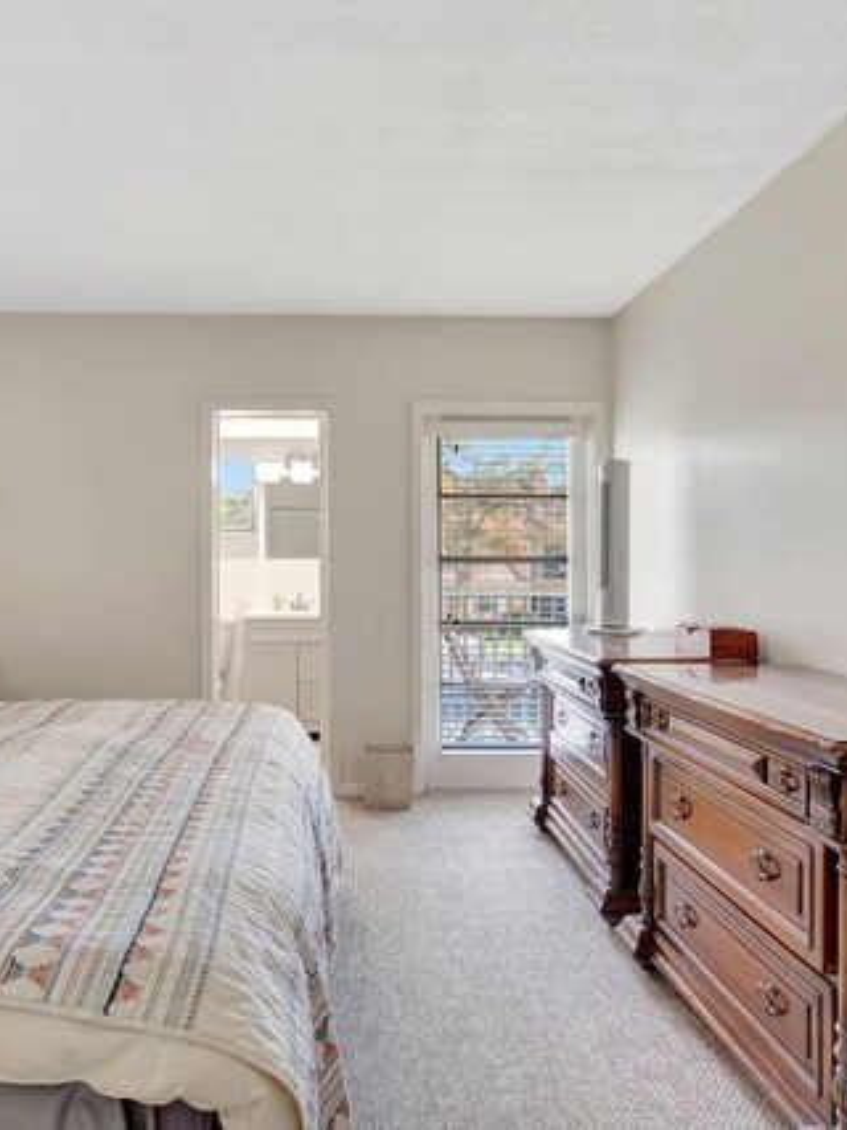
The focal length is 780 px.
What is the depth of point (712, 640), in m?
2.650
